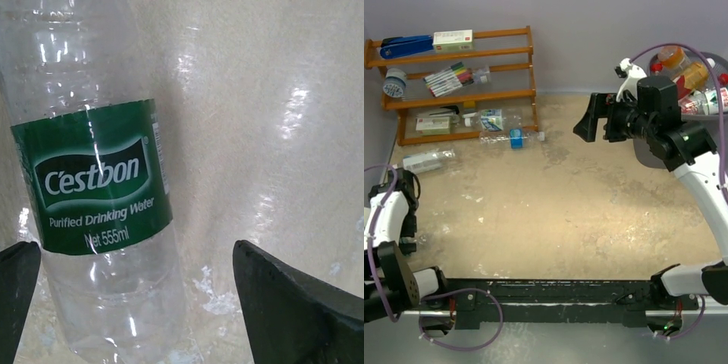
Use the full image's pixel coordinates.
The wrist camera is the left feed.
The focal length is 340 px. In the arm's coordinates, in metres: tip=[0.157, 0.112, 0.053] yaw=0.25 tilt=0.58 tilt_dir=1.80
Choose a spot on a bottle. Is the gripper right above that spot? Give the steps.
Bottle: pixel (97, 176)
Going straight down, the gripper lands at: (137, 212)
Offset right in the image ~ -0.014 m
Offset up in the image ~ 0.035 m
Image right, in the arm's axes = (cos(yaw), sin(yaw)) = (cos(0.25), sin(0.25)) = (0.969, 0.247)
Image up, in the arm's axes = (-sin(yaw), cos(yaw)) = (-0.247, 0.969)
Move = offset right * image right + offset up * image up = -0.014 * (0.969, 0.247) + 0.035 * (-0.247, 0.969) = (-0.022, 0.030) m
Target = tip + move = (0.157, 0.112) + (-0.022, 0.030) = (0.135, 0.142) m
Distance to move = sqrt((-0.022)**2 + 0.030**2) = 0.037 m
Lined up (within 0.02 m)? 0.037 >= 0.02, so no
